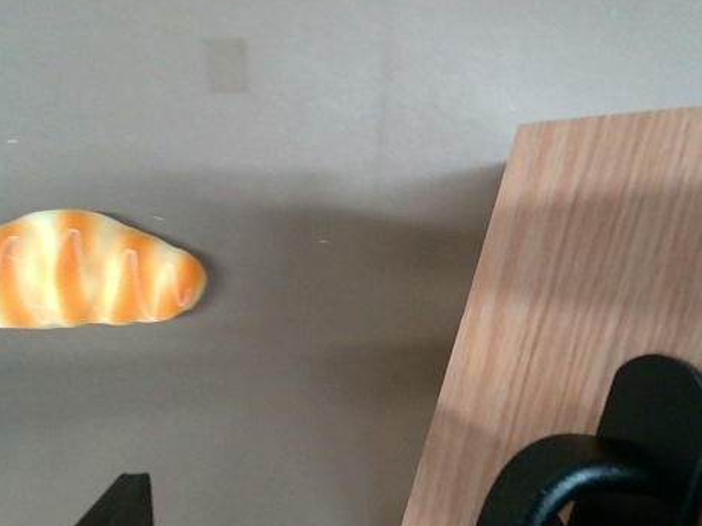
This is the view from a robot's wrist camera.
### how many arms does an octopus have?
eight

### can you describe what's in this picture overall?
a bread-like roll with orange and pale yellow stripes lies on a plain grey surface at the left edge. on the right there's a light wood-grain panel with a curved black handle-like part near the bottom corner. soft shadows fall across the surface, and a dark pointed piece pokes in at the bottom left.

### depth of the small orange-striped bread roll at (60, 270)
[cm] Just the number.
29.3

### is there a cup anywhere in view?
no, there's no cup

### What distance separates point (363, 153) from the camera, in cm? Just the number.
36.1

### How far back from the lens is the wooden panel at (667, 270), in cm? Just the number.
14.6

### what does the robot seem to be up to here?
it may be getting ready to pick up the bread-like roll or use the black handle, but one photo doesn't make it certain.

